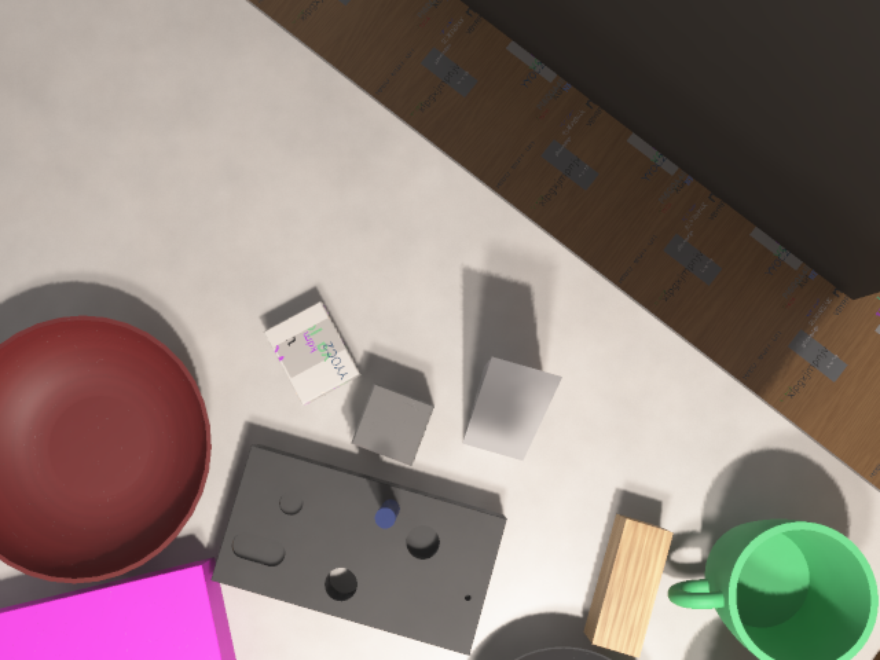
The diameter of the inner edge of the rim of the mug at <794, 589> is 0.08 metres.
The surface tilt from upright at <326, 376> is 90 deg.
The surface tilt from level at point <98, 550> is 44 deg.
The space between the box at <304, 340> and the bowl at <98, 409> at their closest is 0.06 metres.
